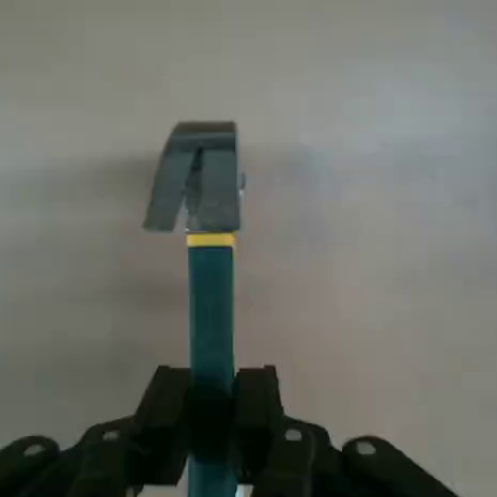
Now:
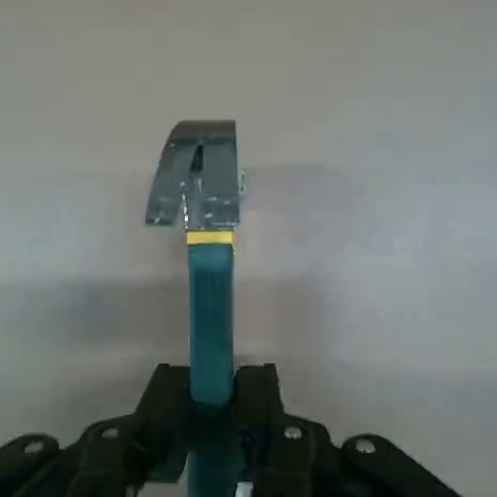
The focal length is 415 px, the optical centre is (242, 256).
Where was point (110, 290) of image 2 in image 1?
[22, 276]
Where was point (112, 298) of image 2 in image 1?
[24, 281]
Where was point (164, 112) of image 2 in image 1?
[33, 162]
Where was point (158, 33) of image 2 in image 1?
[19, 105]
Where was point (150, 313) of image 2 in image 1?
[48, 288]
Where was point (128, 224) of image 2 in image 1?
[25, 237]
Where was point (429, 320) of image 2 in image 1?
hidden
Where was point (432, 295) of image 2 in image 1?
hidden
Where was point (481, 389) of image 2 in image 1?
[242, 321]
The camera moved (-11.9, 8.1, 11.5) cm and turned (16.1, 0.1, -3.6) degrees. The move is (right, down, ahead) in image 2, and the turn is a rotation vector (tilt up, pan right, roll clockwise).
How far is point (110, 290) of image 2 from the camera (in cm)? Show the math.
In image 1: (22, 276)
Lens distortion: small
With the camera's turn undone = (22, 276) rotated by (-16.1, -0.1, 3.6) degrees = (5, 383)
Parallax in x = 5 − 110 = -105 px
Pixels from centre = 5 − 242 = -237 px
Depth = (focal length × move right − pixels from centre × move ahead) ÷ parallax = (415 × (-11.9) − (-237) × 11.5) ÷ (-105) = (-4938.5 − (-2725.5)) ÷ (-105) = -2213 ÷ (-105) = 21.1 cm
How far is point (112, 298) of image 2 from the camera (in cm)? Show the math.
In image 1: (24, 281)
Lens distortion: small
With the camera's turn undone = (24, 281) rotated by (-16.1, -0.1, 3.6) degrees = (6, 388)
Parallax in x = 6 − 112 = -106 px
Pixels from centre = 6 − 242 = -236 px
Depth = (focal length × move right − pixels from centre × move ahead) ÷ parallax = (415 × (-11.9) − (-236) × 11.5) ÷ (-106) = (-4938.5 − (-2714)) ÷ (-106) = -2224.5 ÷ (-106) = 21.0 cm
